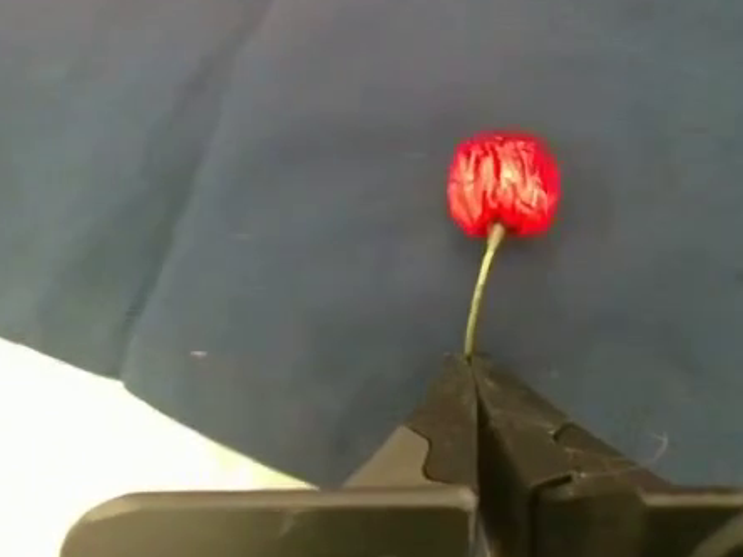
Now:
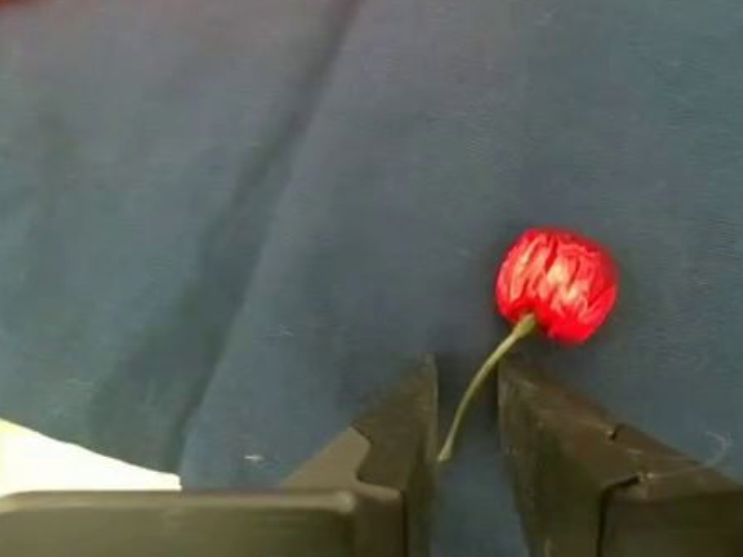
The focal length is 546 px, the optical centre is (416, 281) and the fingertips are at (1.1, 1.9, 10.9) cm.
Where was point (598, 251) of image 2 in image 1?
[534, 143]
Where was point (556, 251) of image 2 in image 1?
[499, 158]
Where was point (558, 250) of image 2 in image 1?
[500, 156]
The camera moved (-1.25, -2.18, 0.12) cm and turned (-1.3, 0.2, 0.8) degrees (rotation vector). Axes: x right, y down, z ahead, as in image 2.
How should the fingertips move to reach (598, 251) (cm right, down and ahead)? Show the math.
In image 1: (534, 143)
Lens distortion: small
Without the rotation = (534, 143) rotated by (1.3, -0.2, -0.8) degrees = (531, 128)
Disparity in y = 128 - 251 = -123 px
Pixels from centre = 128 - 281 = -153 px
Depth = (focal length · move down - pixels from centre · move ahead) / disparity = (546 · (-2.18) - (-153) · 0.12) / (-123) = (-1190.28 - (-18.36)) / (-123) = -1171.92 / (-123) = 9.5 cm
Right of the camera = (x - centre x) · depth / focal length = (598 - 416) · 9.5 / 546 = 3.2 cm
Down from the camera = (y - centre y) · depth / focal length = (251 - 281) · 9.5 / 546 = -0.5 cm
From the fingertips = (right, down, depth) - fingertips = (3.2, -0.5, 9.5) - (1.1, 1.9, 10.9) = (2.1, -2.4, -1.4) cm
Between the fingers? no
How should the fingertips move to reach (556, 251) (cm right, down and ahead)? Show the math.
In image 1: (499, 158)
Lens distortion: small
Without the rotation = (499, 158) rotated by (1.3, -0.2, -0.8) degrees = (496, 144)
Disparity in y = 144 - 251 = -107 px
Pixels from centre = 144 - 281 = -137 px
Depth = (focal length · move down - pixels from centre · move ahead) / disparity = (546 · (-2.18) - (-137) · 0.12) / (-107) = (-1190.28 - (-16.44)) / (-107) = -1173.84 / (-107) = 11.0 cm
Right of the camera = (x - centre x) · depth / focal length = (556 - 416) · 11.0 / 546 = 2.8 cm
Down from the camera = (y - centre y) · depth / focal length = (251 - 281) · 11.0 / 546 = -0.6 cm
From the fingertips = (right, down, depth) - fingertips = (2.8, -0.6, 11.0) - (1.1, 1.9, 10.9) = (1.7, -2.5, 0.1) cm
Between the fingers? no
